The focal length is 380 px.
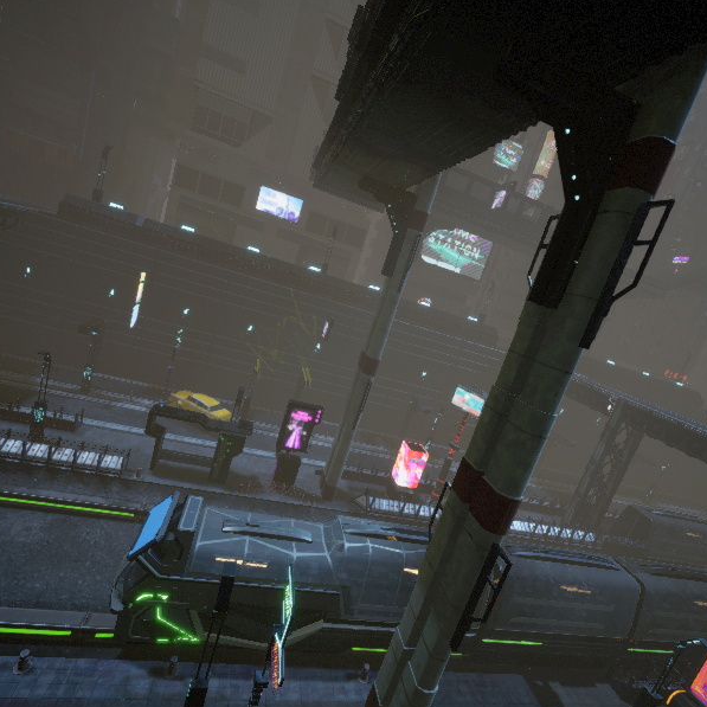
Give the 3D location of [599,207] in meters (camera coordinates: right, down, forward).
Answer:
(5.95, -3.52, 9.21)

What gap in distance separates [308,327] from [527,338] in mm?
27193

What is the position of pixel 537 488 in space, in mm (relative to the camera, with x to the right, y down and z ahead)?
(18739, 13795, 38852)

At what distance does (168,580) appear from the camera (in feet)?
41.0

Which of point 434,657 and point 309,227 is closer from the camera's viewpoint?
point 434,657

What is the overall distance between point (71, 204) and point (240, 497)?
27164 mm

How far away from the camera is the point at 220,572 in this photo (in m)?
13.6

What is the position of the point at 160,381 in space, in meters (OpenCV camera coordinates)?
(-17.79, 2.62, 34.76)

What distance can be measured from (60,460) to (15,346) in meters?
17.7

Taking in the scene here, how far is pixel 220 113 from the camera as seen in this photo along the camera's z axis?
144ft

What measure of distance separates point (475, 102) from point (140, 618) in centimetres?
1981

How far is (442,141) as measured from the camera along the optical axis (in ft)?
46.5

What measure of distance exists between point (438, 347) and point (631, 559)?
2254cm

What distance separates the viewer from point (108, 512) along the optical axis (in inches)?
778

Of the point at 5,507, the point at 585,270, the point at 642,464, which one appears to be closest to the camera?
the point at 585,270

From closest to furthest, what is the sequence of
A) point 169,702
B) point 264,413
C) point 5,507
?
1. point 169,702
2. point 5,507
3. point 264,413

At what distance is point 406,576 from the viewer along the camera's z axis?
609 inches

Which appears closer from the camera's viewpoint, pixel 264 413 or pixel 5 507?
pixel 5 507

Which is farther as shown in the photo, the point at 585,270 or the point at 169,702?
the point at 169,702

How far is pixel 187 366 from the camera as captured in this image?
34.7 meters

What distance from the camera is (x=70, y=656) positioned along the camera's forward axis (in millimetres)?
13059

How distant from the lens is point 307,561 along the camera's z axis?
1584 centimetres

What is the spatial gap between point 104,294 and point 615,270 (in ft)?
118
